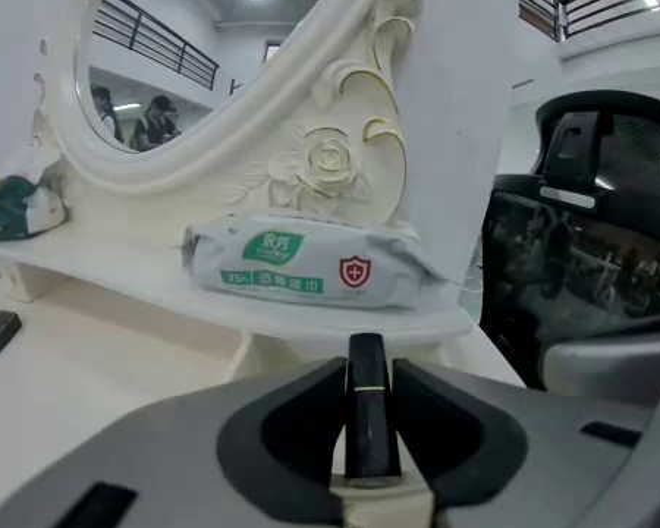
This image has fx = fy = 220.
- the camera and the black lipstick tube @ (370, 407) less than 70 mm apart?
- no
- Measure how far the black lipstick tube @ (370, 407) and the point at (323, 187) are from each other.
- 185 mm
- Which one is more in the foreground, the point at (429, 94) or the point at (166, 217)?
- the point at (429, 94)
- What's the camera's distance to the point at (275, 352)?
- 175 mm
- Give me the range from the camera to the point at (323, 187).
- 209 mm
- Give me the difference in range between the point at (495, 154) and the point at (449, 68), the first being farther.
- 42 mm
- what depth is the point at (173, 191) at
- 228 mm
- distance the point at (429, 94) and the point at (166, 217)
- 356 mm
